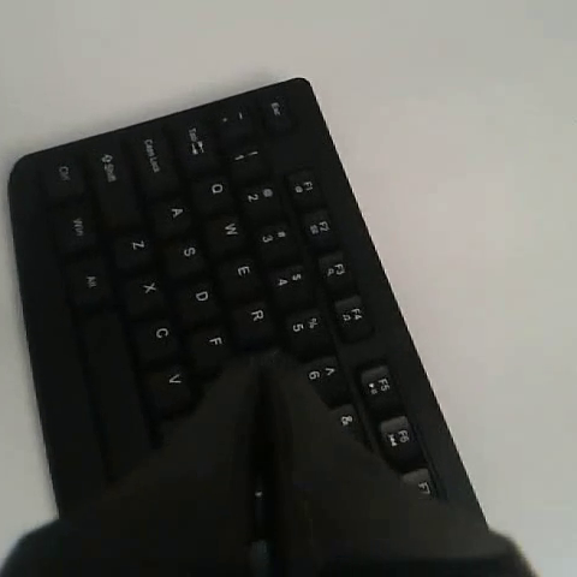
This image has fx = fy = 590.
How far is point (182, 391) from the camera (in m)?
0.223
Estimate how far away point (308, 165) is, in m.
0.252
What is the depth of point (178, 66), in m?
0.286
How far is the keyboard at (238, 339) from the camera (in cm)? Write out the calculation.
Real size ~ 14.4 cm
Edge pixels: (37, 397), (393, 295)
Size in pixels = sqrt((393 - 37)**2 + (397 - 295)**2) = 370 px
Distance from the camera = focal length * real size / size in pixels = 590 * 14.4 / 370 = 23.0 cm
